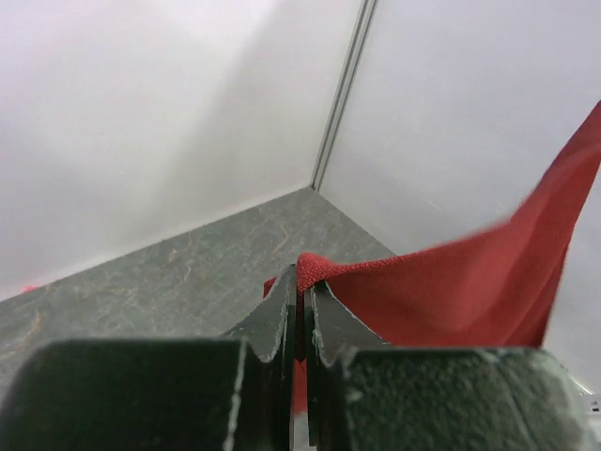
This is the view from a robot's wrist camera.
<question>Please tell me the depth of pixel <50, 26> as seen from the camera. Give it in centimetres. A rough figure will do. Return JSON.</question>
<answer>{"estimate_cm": 49}</answer>
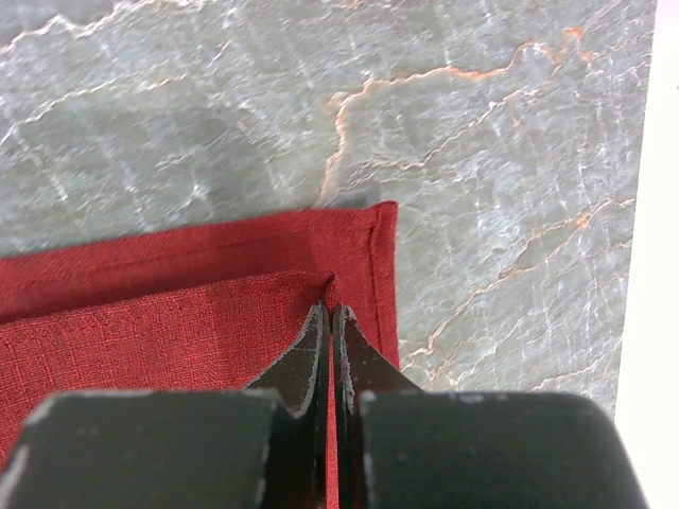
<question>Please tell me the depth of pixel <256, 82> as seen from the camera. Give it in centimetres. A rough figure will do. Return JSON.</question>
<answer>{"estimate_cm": 15}</answer>
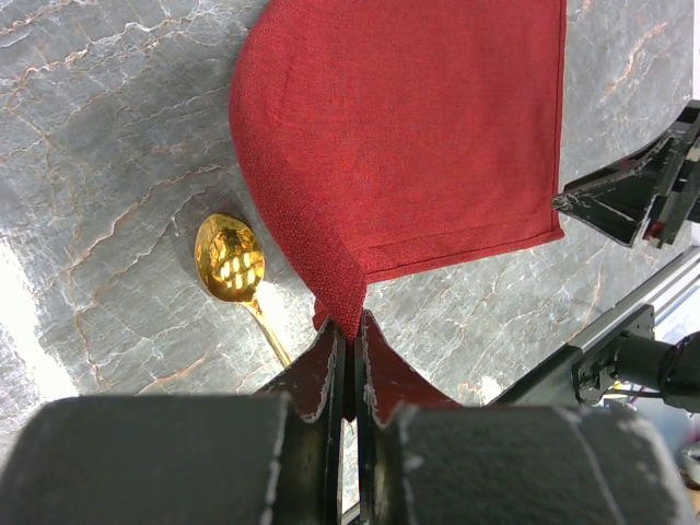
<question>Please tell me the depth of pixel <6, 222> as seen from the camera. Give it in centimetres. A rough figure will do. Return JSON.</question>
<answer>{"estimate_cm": 21}</answer>
